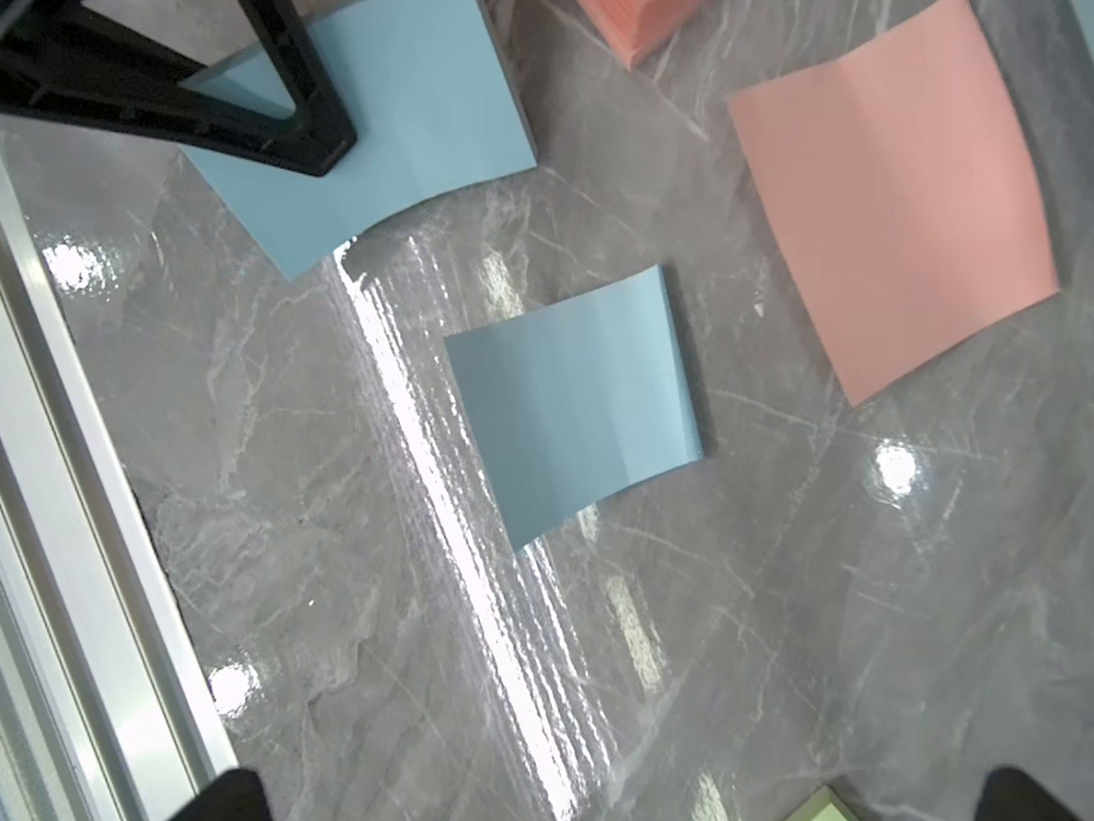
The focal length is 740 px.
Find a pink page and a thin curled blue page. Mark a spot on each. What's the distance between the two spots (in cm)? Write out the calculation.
Pink page: at (896, 178), depth ~ 19.3 cm
Thin curled blue page: at (408, 51), depth ~ 17.4 cm
Difference across the image ~ 12.5 cm
Depth difference = 19.3 - 17.4 = 1.9 cm
Distance = sqrt(difference across the image**2 + depth difference**2) = sqrt(12.5**2 + 1.9**2) = 12.6 cm
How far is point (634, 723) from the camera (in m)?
0.213
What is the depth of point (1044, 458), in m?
0.192
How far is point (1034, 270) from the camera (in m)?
0.187
